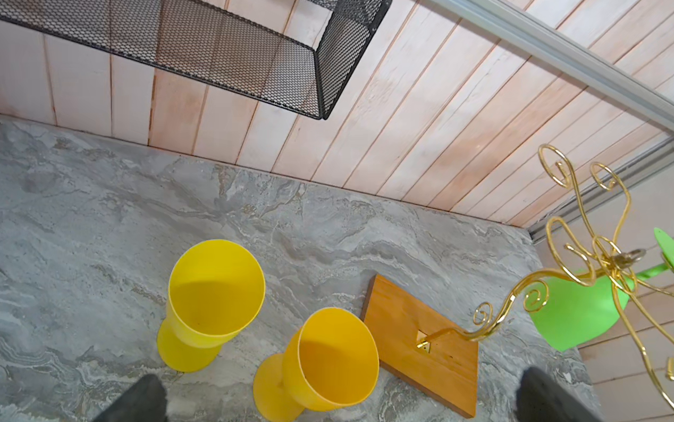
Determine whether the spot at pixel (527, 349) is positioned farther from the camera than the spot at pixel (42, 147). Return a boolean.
true

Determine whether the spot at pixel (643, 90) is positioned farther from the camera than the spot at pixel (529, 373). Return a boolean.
true

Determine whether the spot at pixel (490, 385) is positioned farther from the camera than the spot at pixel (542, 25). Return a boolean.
true

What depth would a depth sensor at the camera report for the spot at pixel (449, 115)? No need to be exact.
Estimated at 24 in.

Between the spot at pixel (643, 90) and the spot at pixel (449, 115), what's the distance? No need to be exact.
approx 11 in

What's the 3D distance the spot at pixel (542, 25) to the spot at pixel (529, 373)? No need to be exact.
Estimated: 19 in.

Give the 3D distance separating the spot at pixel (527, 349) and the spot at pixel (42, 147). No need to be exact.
Roughly 34 in.

